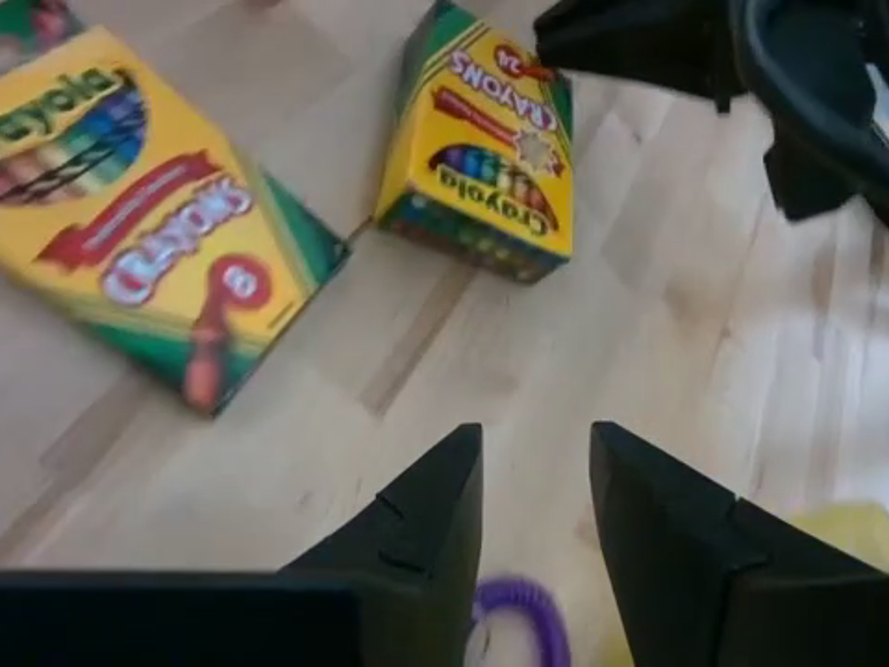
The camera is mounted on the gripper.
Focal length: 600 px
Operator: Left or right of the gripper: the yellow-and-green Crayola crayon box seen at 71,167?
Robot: left
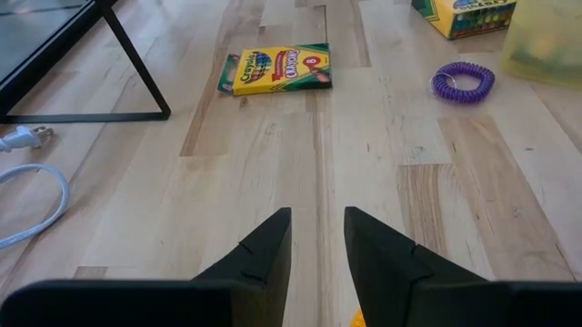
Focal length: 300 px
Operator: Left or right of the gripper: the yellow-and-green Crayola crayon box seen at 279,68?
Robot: left
